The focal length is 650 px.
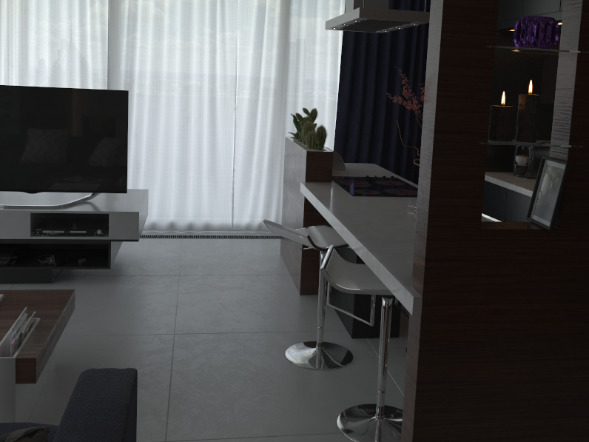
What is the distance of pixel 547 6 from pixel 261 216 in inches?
122

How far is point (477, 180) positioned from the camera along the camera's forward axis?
2013 mm

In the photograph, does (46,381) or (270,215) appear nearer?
(46,381)

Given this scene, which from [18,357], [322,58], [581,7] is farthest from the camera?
[322,58]

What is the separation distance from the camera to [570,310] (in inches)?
85.0

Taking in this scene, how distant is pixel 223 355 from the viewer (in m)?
3.44

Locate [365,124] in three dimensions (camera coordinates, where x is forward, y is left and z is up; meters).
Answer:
(5.96, -0.66, 0.89)

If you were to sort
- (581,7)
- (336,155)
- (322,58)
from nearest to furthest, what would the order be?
(581,7) → (336,155) → (322,58)

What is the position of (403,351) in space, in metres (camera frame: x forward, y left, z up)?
(3.57, -0.59, -0.69)

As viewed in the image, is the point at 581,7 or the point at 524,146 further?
the point at 524,146

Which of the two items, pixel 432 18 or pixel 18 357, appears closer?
pixel 432 18

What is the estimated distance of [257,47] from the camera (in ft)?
18.6

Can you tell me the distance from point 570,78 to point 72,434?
176 centimetres

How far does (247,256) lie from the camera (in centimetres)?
528

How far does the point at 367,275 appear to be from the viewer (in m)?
2.71

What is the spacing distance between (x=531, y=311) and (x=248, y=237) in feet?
12.9

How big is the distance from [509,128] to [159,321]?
249 cm

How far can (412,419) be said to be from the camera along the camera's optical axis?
217 cm

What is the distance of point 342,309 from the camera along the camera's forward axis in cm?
360

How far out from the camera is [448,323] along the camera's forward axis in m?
2.10

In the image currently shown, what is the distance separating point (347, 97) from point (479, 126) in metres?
3.96

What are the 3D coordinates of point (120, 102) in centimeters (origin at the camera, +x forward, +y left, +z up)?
(438, 117, 80)

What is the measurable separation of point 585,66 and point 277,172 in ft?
13.6
